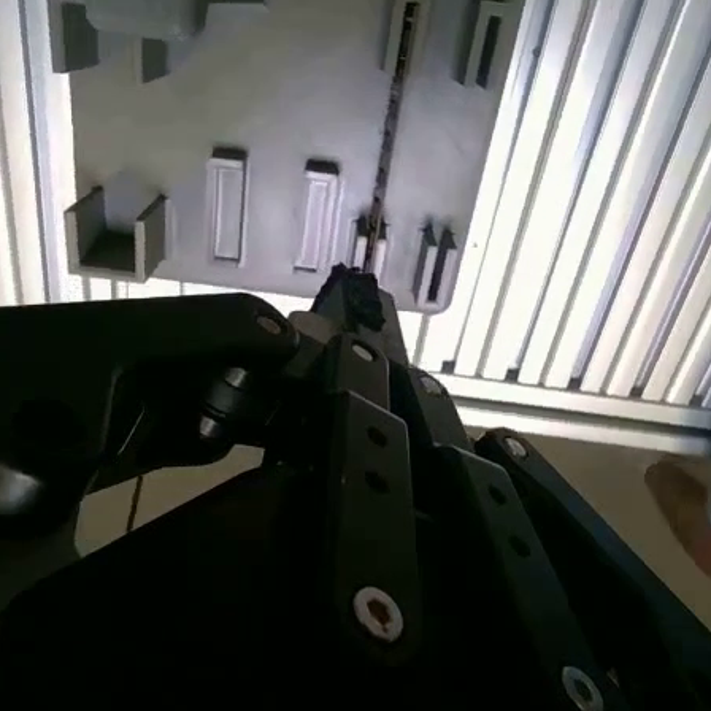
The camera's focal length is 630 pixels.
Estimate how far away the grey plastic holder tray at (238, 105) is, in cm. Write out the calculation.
Physical size ≈ 20.5 cm
Edge pixels: (75, 133), (489, 133)
Size in the image = 489 - 75 = 414 px
Depth = focal length · physical size / size in the image = 630 · 20.5 / 414 = 31.2 cm
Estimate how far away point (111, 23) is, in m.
0.16
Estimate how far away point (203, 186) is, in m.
0.32
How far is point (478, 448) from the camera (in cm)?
11.5
